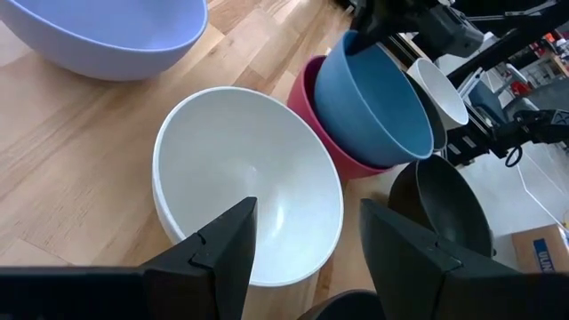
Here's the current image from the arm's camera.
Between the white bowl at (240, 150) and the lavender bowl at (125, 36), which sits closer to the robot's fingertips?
The white bowl
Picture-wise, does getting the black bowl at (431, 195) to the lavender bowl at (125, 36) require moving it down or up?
Up
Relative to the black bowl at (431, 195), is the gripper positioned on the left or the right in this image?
Left
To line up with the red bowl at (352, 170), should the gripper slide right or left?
Right
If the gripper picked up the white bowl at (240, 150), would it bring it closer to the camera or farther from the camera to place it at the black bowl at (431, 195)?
Farther
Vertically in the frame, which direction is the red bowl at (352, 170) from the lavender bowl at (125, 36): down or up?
Down
